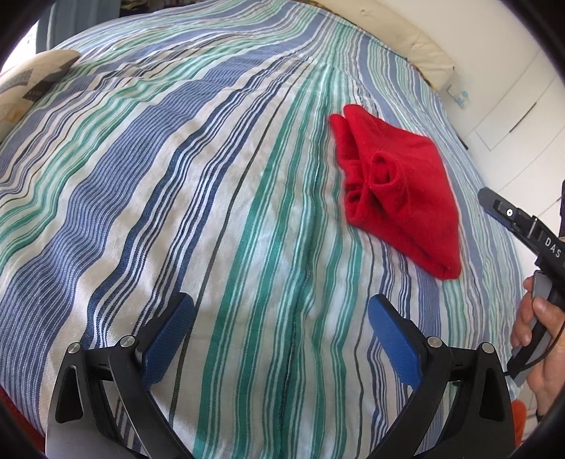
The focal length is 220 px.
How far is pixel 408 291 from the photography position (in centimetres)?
17.3

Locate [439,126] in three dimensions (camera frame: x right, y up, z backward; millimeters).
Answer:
(815, 541, -786)

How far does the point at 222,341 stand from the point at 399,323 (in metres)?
0.091

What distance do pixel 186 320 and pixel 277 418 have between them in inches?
3.02

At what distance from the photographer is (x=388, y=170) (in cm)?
17.2

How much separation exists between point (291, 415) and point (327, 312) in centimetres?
7.3

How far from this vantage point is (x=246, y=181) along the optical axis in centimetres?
16.2

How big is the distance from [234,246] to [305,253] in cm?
5.0

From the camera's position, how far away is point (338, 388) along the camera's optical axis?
0.368 feet

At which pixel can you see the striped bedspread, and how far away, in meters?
(212, 198), 0.146 meters

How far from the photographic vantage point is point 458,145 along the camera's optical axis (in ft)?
2.442

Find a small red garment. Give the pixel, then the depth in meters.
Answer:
[399,191], 0.167 meters

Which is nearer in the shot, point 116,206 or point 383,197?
point 116,206

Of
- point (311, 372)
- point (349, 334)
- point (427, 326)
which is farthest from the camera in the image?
point (427, 326)

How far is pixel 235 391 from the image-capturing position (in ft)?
0.306

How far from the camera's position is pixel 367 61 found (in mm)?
825

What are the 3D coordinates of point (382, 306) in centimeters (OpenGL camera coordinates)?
(5.0, -3.5, -9.3)

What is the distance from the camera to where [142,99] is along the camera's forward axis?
170 mm

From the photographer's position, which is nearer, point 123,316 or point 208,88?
point 123,316
